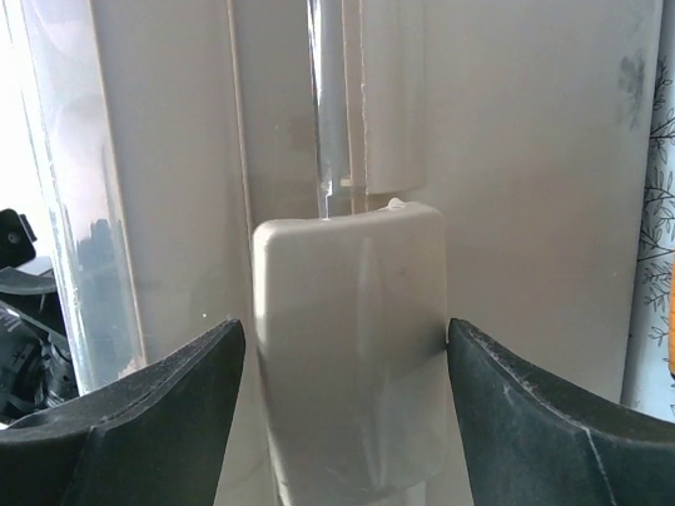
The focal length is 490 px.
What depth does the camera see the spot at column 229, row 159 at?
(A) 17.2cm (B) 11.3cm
A
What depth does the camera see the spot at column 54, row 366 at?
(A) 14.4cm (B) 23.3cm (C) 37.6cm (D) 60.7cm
C
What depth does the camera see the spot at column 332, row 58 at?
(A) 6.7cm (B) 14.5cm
B
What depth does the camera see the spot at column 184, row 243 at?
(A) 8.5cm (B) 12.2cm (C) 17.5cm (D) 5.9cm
C
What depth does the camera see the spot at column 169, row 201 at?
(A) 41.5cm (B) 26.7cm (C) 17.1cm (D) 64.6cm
C
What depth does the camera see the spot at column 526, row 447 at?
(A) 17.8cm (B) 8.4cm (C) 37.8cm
B
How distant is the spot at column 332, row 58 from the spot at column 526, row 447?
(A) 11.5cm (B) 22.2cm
A
